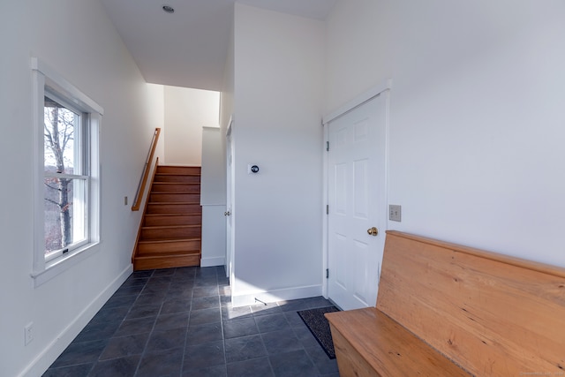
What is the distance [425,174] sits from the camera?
1.51 m

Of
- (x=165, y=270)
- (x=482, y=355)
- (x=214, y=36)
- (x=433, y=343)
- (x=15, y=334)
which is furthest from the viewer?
(x=165, y=270)

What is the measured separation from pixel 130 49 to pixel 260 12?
6.60ft

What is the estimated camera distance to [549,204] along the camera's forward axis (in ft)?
3.15

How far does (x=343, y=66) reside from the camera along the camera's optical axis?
241cm

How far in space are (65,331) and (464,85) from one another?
3162mm

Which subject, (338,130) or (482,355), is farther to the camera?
(338,130)

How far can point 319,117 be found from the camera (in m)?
2.77

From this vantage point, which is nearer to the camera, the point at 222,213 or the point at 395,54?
the point at 395,54

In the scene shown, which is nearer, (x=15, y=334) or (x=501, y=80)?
(x=501, y=80)

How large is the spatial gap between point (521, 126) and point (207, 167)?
3.91m

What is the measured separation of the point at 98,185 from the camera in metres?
2.52

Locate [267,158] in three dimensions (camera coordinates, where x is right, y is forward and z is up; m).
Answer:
(-0.16, 2.62, 0.32)

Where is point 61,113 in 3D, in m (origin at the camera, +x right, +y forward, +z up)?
(-1.85, 2.05, 0.63)

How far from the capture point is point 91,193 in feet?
8.09

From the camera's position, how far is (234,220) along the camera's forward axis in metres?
2.54

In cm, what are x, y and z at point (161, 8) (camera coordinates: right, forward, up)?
(-127, 260, 190)

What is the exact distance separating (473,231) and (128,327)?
2718 mm

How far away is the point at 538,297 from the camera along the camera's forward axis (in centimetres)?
89

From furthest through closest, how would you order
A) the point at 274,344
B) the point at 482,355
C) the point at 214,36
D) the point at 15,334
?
1. the point at 214,36
2. the point at 274,344
3. the point at 15,334
4. the point at 482,355

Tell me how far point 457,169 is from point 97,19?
3410mm

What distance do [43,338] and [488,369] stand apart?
8.37 ft

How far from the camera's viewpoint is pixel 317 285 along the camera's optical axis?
279 cm
